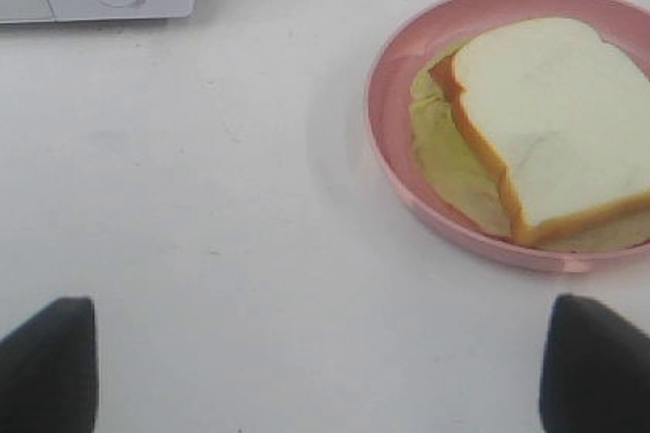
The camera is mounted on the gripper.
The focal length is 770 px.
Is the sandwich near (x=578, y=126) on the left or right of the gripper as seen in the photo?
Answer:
Right!
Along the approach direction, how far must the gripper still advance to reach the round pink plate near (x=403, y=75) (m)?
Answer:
The round pink plate near (x=403, y=75) is 0.361 meters ahead.
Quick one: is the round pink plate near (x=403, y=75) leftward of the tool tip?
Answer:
Nope.
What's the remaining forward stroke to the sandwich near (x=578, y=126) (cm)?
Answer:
Close to 27.0 centimeters.
